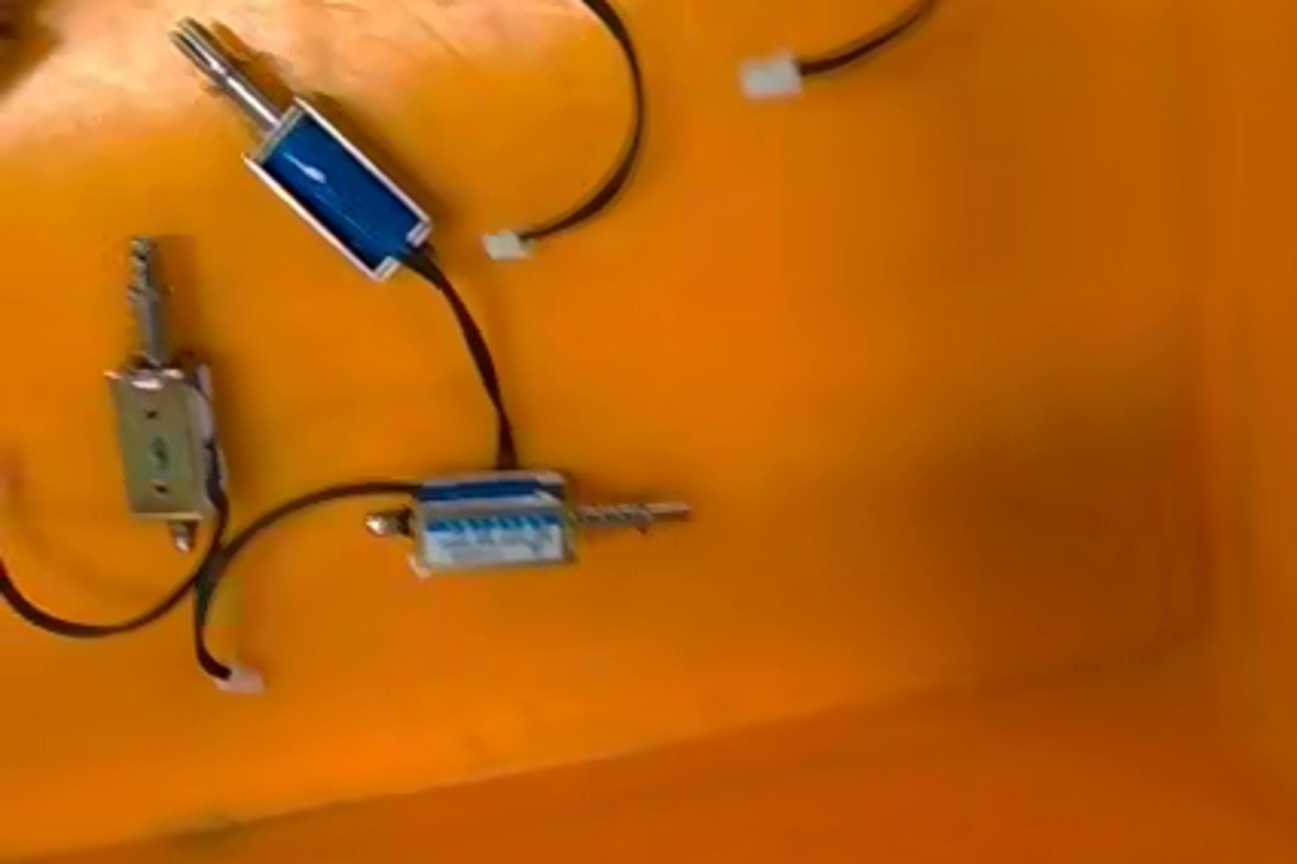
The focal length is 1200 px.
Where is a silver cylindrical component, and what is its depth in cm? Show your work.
Location: (212, 56)
Opposite edges: (176, 24), (280, 123)
Apparent span = √((280 - 176)² + (123 - 24)²) = 144 px
Real span ≈ 2.3 cm
Distance from the camera = focal length × real span / apparent span = 1200 × 2.3 / 144 = 19.2 cm
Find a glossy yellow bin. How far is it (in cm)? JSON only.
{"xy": [1081, 456], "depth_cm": 24.3}
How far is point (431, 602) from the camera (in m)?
0.250
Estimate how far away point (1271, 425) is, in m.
0.215
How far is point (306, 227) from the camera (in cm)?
22.2
